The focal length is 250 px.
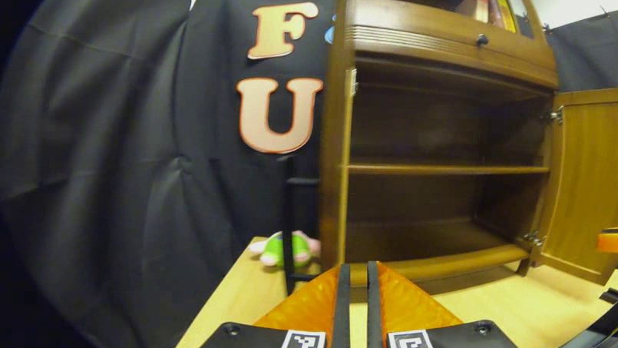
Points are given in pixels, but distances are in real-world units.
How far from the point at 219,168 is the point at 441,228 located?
2.930ft

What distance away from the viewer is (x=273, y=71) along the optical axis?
85.6 centimetres

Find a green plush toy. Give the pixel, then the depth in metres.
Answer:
(275, 251), 0.664 metres

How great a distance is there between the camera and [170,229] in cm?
81.3

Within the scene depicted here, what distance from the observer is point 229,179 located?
3.267ft

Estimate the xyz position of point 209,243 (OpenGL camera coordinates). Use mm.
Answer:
(-442, -344, -981)

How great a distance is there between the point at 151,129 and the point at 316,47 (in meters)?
0.706

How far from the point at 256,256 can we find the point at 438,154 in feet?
2.329

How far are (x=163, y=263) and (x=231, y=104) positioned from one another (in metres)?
0.743

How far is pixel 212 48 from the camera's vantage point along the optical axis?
858mm

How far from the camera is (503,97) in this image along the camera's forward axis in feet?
1.676

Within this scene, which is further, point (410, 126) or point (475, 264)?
point (410, 126)

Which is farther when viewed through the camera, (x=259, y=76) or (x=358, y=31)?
(x=259, y=76)

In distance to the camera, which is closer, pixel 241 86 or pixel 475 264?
pixel 475 264

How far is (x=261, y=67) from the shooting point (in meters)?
0.859

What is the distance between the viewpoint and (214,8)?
817mm

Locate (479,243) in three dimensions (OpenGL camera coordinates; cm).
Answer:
(50.1, -26.0, -58.9)

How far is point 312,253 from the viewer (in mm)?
683
